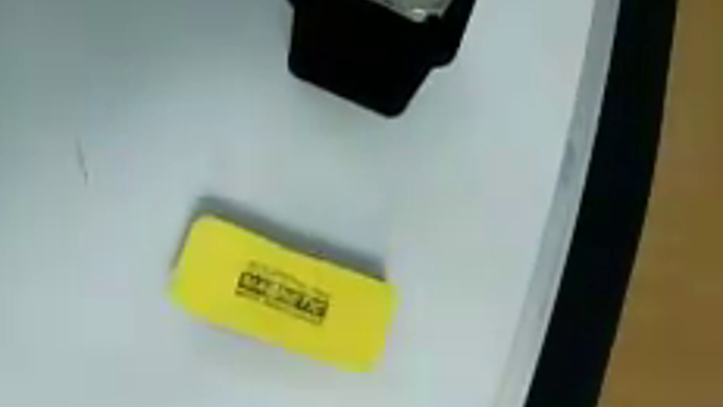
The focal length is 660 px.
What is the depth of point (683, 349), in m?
1.186
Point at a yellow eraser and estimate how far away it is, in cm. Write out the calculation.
Pixel: (311, 305)
Endpoints: (179, 257), (387, 335)
Apparent span = √((387 − 179)² + (335 − 257)²) = 222 px
True span ≈ 11.0 cm
Distance = focal length × true span ÷ apparent span = 660 × 11.0 ÷ 222 = 32.7 cm
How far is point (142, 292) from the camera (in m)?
0.336
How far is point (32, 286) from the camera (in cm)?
32.8
